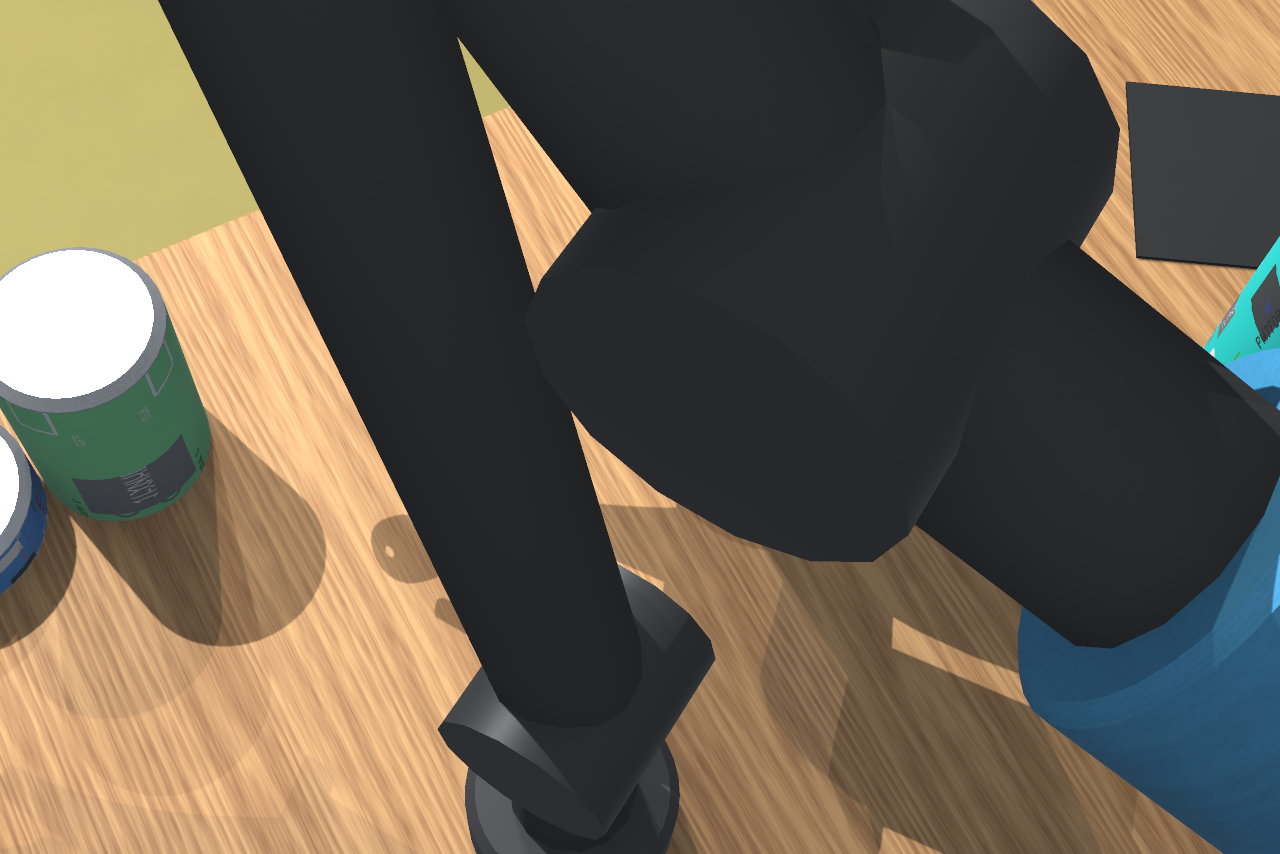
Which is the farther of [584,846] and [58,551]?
[58,551]

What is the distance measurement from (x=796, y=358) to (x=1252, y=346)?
564 mm

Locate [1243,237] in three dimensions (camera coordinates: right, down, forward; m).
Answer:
(0.293, -0.092, 0.846)

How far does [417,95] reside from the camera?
0.318 metres

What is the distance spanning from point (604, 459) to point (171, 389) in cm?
19.2

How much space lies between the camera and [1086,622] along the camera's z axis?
10.35 inches

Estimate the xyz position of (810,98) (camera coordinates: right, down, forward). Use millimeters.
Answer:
(23, -43, 230)

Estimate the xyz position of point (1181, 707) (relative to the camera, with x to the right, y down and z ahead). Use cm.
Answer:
(7.7, 4.0, 24.9)

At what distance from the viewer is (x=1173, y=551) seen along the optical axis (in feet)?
0.824

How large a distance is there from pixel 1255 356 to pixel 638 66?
0.404ft

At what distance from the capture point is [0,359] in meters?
0.661

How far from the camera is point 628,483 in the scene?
772mm

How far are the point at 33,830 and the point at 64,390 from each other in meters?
0.179

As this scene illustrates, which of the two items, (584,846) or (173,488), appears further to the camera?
(173,488)

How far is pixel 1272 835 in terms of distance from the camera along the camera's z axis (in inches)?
10.28

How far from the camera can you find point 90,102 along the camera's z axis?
1.580 m

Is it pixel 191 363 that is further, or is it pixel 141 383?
pixel 191 363

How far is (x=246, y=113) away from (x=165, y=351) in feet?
1.261

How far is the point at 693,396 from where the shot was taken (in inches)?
9.65

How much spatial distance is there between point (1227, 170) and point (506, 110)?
14.12 inches

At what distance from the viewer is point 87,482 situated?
28.03 inches
